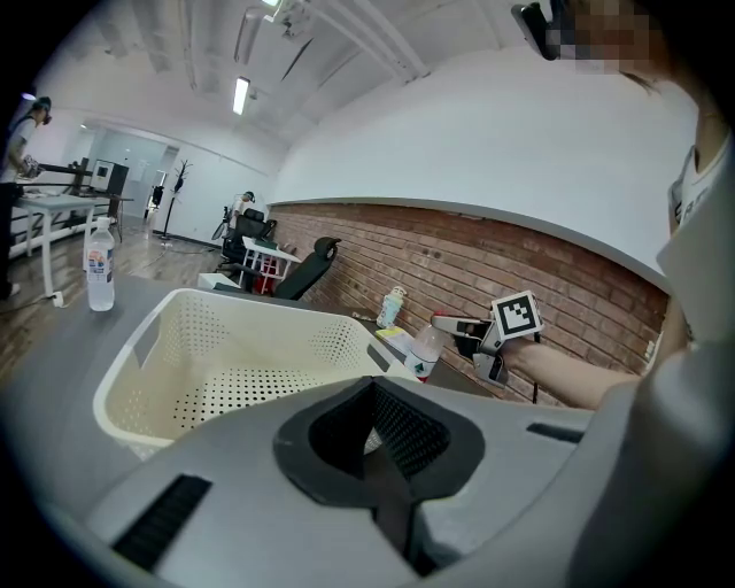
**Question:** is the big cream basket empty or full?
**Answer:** empty

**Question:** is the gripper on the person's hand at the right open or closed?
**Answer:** closed around a bottle

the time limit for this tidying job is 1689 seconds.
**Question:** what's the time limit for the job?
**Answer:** the time limit is 1689 seconds.

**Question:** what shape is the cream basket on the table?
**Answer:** it's roughly rectangular with rounded corners.

**Question:** In this image, which is closer: the bottle at pixel (x=424, y=353) or the surface at (x=226, y=161)?
**Answer:** bottle at pixel (x=424, y=353)

